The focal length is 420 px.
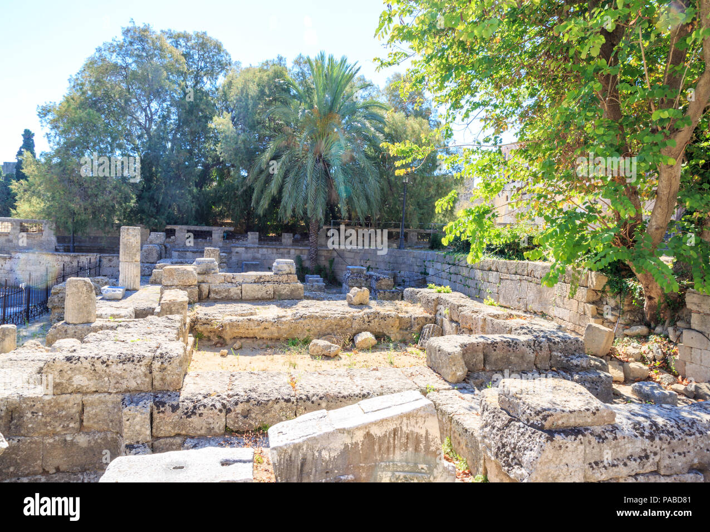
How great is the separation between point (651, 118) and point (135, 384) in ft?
22.4

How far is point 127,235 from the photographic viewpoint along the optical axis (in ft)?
37.0

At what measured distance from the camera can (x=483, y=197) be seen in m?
7.61

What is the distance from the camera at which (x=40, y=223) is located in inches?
820

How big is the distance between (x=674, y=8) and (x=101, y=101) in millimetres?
23964

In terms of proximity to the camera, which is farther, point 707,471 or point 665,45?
point 665,45

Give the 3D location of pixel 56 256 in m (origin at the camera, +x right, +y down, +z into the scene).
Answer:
(-13.37, -0.41, 18.91)

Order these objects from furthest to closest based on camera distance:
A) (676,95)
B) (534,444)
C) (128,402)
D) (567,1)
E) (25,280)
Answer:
(25,280)
(567,1)
(676,95)
(128,402)
(534,444)

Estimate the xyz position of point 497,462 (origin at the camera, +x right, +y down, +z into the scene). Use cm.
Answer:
(106, 146, 312)

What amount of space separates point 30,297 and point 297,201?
35.3ft

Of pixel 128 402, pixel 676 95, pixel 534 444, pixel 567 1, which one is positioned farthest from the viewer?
pixel 567 1

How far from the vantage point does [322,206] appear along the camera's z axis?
57.3ft

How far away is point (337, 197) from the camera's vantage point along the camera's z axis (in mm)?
19255

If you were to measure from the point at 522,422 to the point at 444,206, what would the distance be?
18.4 ft

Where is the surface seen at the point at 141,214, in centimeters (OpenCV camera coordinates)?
(-1099, -265, 2173)

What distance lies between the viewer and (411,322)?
8282 mm

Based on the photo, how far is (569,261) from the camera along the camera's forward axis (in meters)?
5.49

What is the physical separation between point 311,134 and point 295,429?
638 inches

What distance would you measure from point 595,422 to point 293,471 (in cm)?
215

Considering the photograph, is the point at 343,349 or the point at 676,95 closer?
the point at 676,95

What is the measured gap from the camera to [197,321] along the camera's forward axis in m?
7.78

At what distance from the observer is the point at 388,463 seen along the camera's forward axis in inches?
121

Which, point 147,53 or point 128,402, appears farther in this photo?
point 147,53
